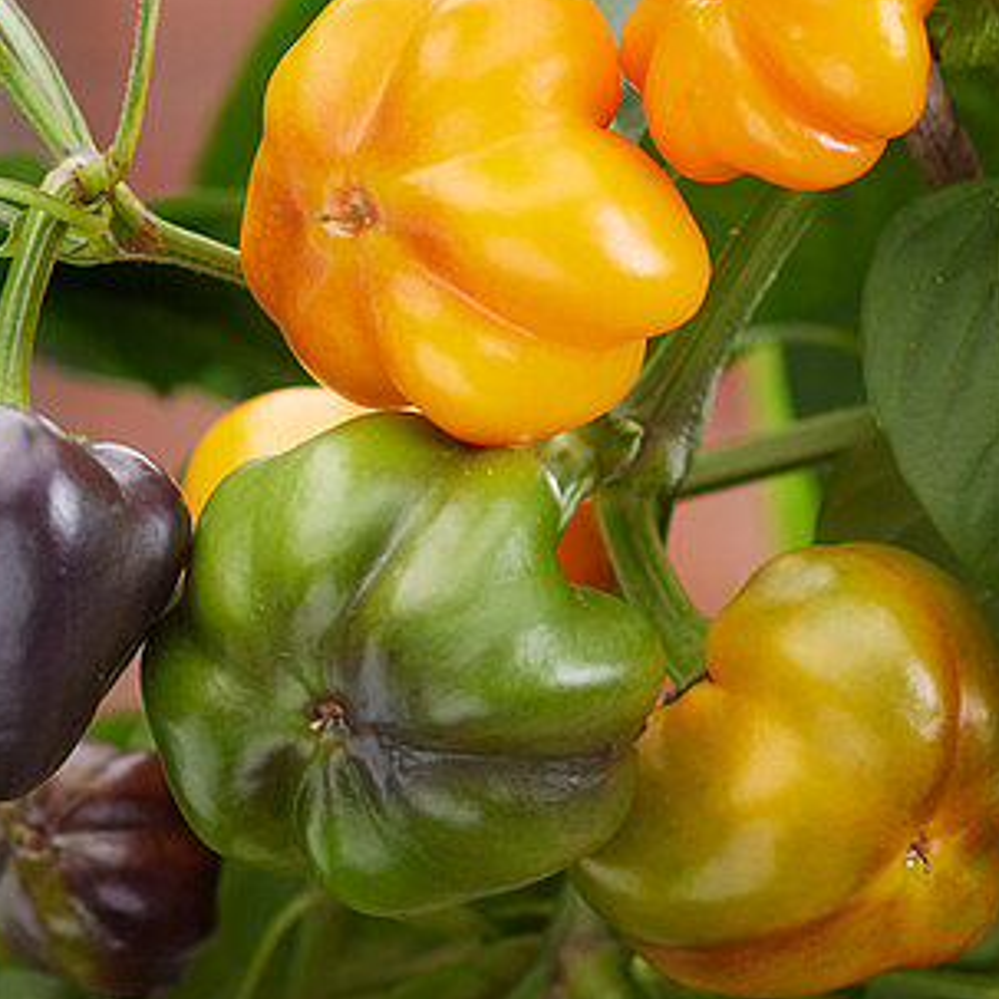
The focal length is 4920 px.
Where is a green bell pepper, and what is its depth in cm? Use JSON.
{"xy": [397, 674], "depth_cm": 48.1}
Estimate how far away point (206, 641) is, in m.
0.499
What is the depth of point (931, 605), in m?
0.520
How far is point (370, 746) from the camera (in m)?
0.488
